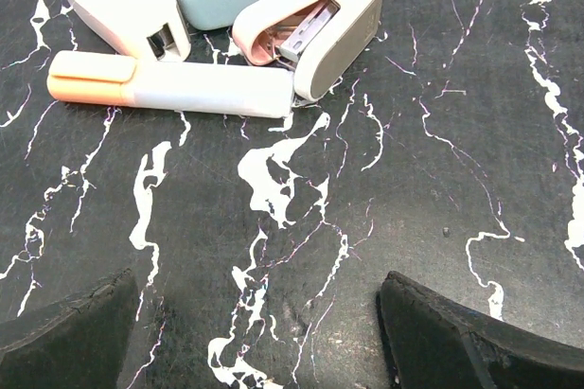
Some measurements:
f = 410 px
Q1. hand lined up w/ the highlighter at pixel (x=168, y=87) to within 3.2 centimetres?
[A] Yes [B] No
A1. [B] No

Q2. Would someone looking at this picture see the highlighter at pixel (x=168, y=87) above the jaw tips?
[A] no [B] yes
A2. [B] yes

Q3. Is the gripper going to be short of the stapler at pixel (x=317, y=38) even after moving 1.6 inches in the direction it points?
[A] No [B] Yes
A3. [B] Yes

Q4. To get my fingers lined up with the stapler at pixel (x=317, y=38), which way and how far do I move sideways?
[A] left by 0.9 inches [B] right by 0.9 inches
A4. [B] right by 0.9 inches

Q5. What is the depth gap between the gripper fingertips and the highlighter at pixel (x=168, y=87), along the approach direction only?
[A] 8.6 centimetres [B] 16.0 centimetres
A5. [A] 8.6 centimetres

